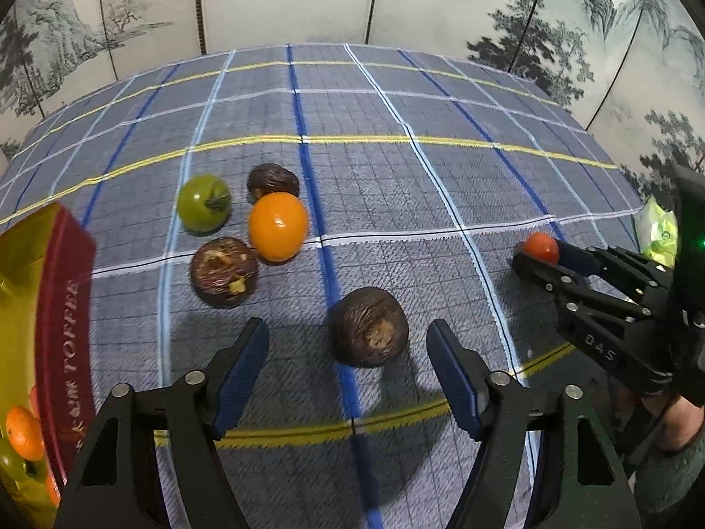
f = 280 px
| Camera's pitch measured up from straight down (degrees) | 30 deg |
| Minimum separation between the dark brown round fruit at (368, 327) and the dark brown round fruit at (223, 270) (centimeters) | 4.3 centimeters |
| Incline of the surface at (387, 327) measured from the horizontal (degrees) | 25 deg |
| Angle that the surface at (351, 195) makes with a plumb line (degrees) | 90 deg |
